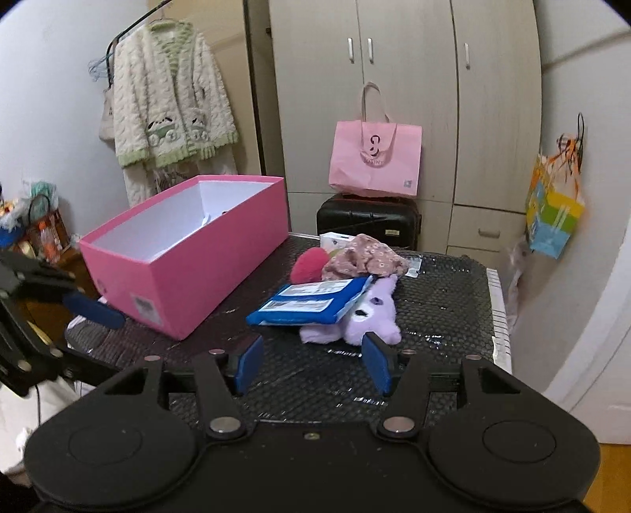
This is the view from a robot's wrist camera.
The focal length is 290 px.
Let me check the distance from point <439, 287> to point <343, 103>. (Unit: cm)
90.1 cm.
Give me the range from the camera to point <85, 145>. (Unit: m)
1.120 m.
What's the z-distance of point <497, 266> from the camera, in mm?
1108 mm.
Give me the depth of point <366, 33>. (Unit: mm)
796 mm.
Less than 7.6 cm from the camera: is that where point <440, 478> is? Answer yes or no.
Yes.
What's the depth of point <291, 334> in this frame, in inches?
12.8 in.
